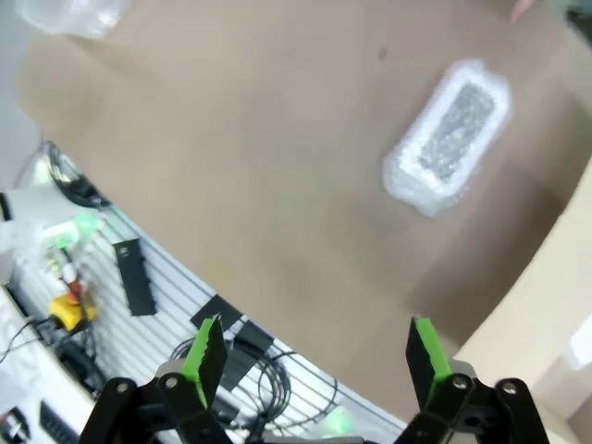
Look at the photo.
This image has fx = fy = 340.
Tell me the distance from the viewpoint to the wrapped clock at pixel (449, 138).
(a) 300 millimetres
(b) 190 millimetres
(a) 300 millimetres
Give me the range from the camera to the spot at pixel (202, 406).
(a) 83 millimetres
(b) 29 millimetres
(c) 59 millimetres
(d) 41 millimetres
(a) 83 millimetres
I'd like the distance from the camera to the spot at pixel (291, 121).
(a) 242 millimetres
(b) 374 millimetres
(b) 374 millimetres
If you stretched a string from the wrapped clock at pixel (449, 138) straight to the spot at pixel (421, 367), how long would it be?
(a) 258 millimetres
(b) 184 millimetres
(a) 258 millimetres
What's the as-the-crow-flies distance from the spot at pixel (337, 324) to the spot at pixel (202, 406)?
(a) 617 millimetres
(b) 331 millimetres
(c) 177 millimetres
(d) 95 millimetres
(b) 331 millimetres
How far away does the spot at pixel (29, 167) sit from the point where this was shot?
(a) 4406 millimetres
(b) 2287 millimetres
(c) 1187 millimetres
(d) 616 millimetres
(d) 616 millimetres
